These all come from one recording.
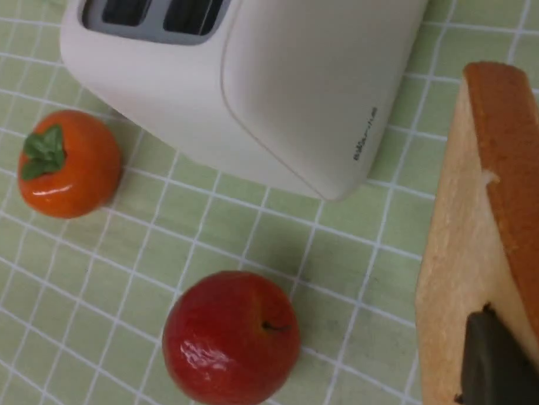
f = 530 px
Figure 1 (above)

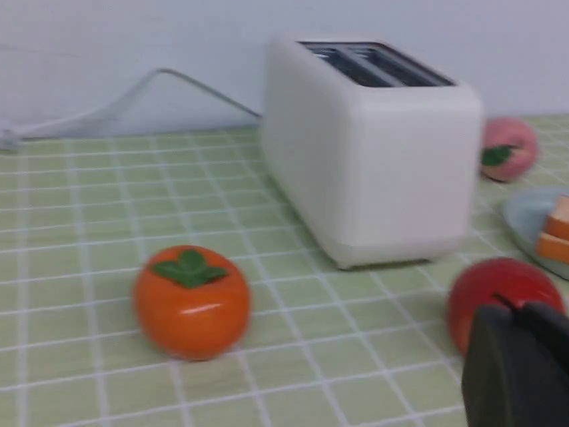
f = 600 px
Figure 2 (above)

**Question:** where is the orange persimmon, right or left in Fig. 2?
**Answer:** left

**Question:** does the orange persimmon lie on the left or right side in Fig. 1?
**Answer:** left

